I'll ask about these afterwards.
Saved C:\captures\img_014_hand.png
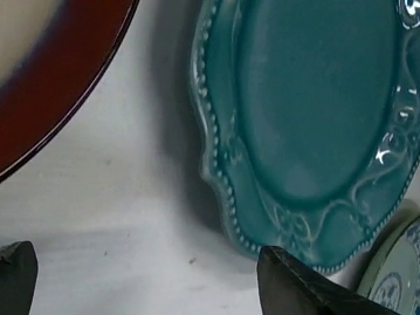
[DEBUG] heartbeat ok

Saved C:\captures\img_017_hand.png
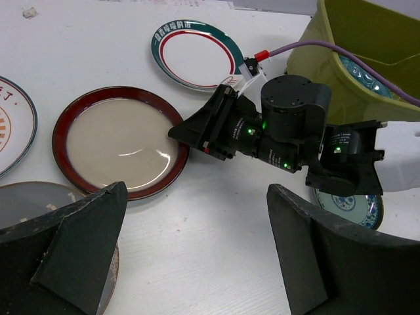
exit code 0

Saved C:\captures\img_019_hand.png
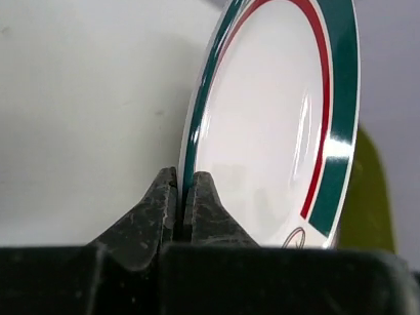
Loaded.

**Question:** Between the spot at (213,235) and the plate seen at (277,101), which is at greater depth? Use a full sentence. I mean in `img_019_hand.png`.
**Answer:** For the spot at (213,235) versus the plate seen at (277,101), the deeper object is the plate seen at (277,101).

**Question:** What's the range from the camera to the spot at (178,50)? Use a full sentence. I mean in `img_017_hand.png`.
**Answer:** The estimated depth of the spot at (178,50) from the camera is 20.9 inches.

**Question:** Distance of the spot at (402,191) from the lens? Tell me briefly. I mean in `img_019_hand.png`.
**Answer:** The depth of the spot at (402,191) is 29.5 inches.

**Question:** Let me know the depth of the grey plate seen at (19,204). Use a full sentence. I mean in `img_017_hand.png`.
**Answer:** The grey plate seen at (19,204) sits 12.9 inches from the camera.

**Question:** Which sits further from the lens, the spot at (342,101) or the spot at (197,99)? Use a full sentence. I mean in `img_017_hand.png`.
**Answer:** Of the spot at (197,99) and the spot at (342,101), the one sitting further away is the spot at (197,99).

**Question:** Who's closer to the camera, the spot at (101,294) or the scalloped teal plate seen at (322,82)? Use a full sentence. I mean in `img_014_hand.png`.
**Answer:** Looking at the spot at (101,294) and the scalloped teal plate seen at (322,82), what sits nearer the lens is the spot at (101,294).

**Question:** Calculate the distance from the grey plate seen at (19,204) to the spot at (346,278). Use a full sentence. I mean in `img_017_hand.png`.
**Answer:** The actual distance between the grey plate seen at (19,204) and the spot at (346,278) is close to 15.0 inches.

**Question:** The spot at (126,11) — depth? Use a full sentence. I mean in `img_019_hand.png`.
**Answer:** Looking through the camera, the spot at (126,11) is about 19.6 inches away.

